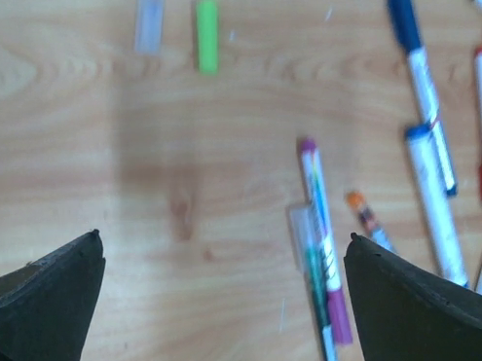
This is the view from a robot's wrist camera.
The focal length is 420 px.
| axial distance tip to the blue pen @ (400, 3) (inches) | 7.1 |
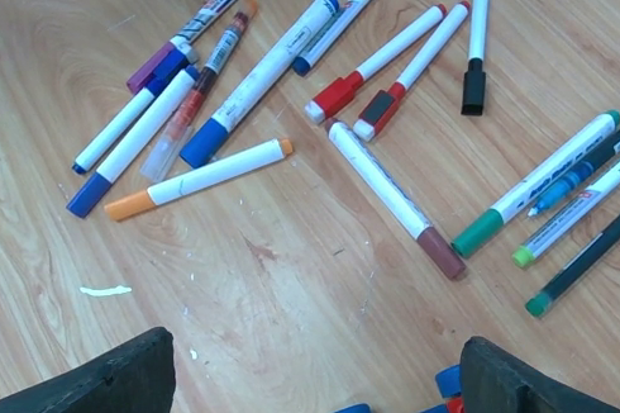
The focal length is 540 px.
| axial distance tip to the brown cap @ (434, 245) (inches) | 5.0 |
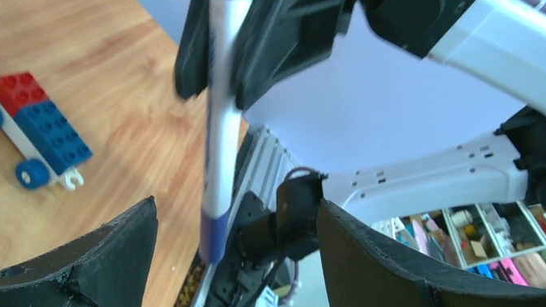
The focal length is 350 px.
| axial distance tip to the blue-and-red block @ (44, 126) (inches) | 5.2 |
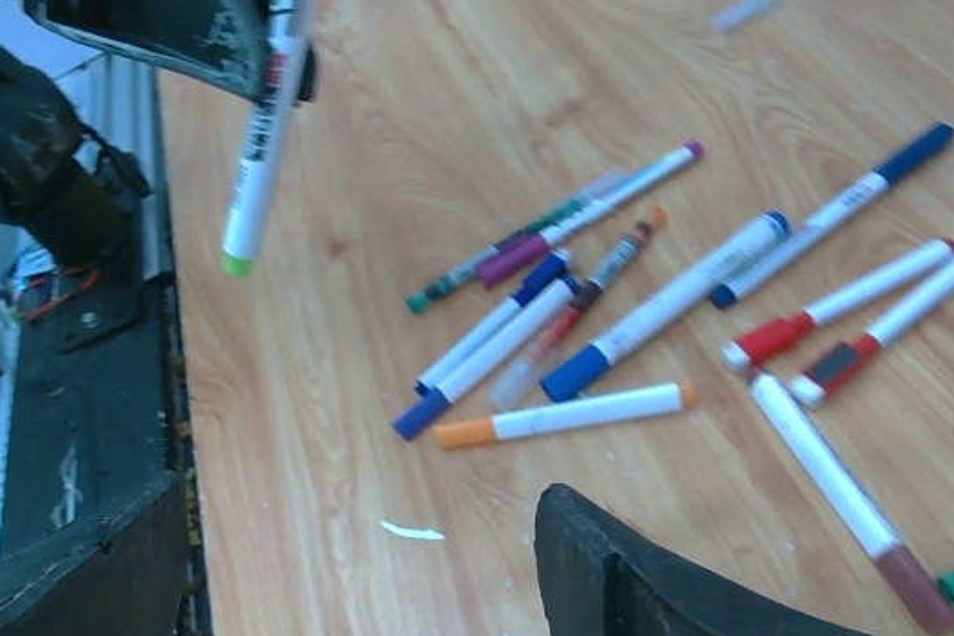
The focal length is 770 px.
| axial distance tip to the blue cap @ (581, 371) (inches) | 6.5 |
